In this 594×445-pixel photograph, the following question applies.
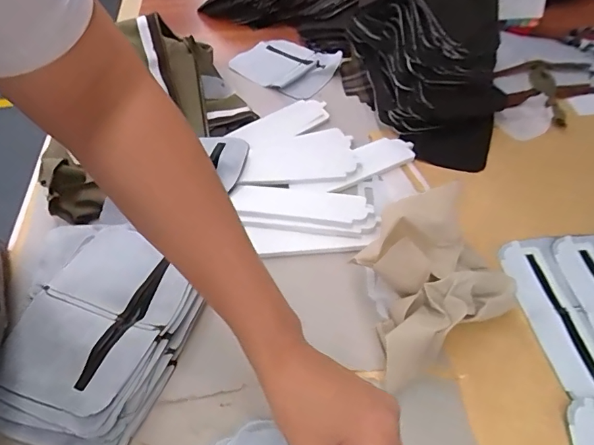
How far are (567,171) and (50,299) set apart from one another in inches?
25.99

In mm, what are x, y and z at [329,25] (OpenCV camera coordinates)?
(55, -332, 753)

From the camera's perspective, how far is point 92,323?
1.443 ft

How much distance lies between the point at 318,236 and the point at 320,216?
24mm

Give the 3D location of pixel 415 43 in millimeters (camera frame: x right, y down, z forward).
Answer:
(154, -234, 584)

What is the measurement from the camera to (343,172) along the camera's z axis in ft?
1.91

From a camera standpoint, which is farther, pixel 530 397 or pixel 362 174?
pixel 362 174

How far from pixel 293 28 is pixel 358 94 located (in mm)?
201

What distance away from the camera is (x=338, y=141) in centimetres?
62.8

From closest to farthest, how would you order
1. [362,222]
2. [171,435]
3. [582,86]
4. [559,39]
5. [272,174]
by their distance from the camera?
1. [171,435]
2. [362,222]
3. [272,174]
4. [582,86]
5. [559,39]

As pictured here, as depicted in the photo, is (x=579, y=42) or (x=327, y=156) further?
(x=579, y=42)

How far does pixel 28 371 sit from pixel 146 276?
0.440ft

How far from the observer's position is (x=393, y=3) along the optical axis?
1.902ft

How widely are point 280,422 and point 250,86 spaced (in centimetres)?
57.9

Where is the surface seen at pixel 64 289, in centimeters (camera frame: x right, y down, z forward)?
(-24.0, 6.9, 46.3)

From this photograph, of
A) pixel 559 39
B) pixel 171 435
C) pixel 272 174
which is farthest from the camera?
pixel 559 39

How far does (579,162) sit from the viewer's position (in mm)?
619

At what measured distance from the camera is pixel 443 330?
40.5 centimetres

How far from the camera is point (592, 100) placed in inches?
27.46

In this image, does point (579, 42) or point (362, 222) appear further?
point (579, 42)

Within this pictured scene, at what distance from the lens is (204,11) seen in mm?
876

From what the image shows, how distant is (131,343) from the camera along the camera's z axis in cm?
42.1

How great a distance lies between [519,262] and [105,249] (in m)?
0.47
